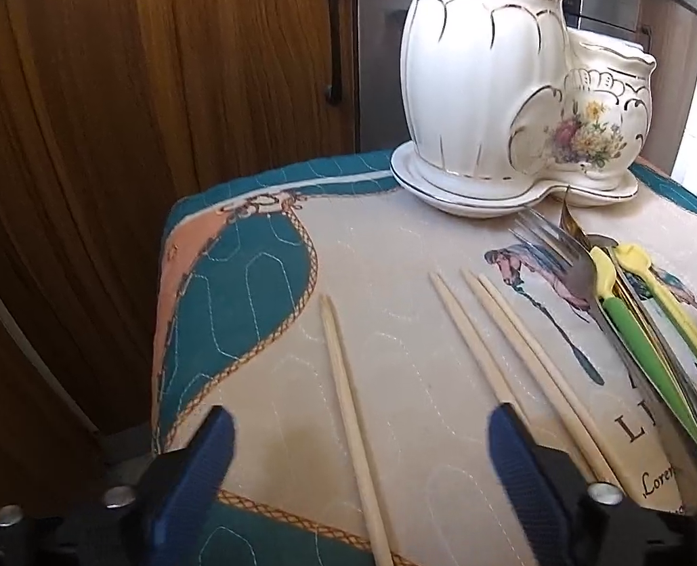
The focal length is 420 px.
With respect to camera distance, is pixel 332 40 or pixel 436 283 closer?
pixel 436 283

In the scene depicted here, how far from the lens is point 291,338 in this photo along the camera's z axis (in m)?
0.176

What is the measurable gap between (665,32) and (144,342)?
1.152 m

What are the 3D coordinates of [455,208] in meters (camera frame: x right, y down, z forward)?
(0.060, -0.042, 0.228)

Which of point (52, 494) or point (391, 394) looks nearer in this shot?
point (391, 394)

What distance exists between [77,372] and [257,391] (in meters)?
0.464

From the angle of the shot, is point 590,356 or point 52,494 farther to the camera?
point 52,494

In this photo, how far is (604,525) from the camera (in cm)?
5.7

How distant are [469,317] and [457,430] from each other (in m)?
0.059

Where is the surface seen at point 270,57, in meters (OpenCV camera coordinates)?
(-0.079, -0.230, 0.374)

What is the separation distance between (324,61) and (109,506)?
1.440 feet

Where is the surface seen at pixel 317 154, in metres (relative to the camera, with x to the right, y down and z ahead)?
(-0.036, -0.149, 0.467)

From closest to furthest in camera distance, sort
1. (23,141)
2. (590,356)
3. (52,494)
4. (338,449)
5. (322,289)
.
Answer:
(338,449)
(590,356)
(322,289)
(23,141)
(52,494)

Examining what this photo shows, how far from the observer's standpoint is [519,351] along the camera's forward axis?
16.7cm

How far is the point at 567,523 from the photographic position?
6.2 centimetres

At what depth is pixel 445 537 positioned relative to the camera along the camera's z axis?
0.111 metres

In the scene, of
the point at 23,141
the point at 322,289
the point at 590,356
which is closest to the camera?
the point at 590,356

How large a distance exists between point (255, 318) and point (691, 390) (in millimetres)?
207

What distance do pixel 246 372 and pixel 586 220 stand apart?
0.232 meters

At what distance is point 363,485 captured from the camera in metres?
0.125

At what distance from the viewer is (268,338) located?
0.176m

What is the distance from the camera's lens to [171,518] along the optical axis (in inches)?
2.60

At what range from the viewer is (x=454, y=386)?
156 mm
